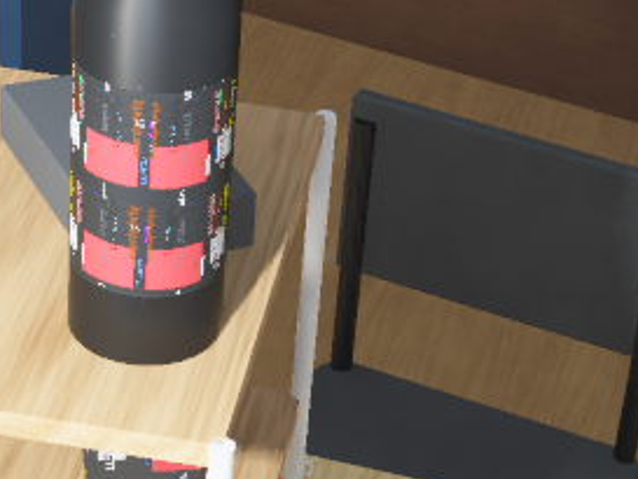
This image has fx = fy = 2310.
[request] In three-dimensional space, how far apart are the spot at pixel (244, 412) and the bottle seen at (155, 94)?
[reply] 0.42 meters
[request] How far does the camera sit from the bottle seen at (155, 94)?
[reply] 1.03 meters
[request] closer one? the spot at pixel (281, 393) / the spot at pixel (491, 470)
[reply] the spot at pixel (281, 393)
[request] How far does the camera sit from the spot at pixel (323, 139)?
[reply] 1.33 meters
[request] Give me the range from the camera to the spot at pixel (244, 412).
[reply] 1.42 meters
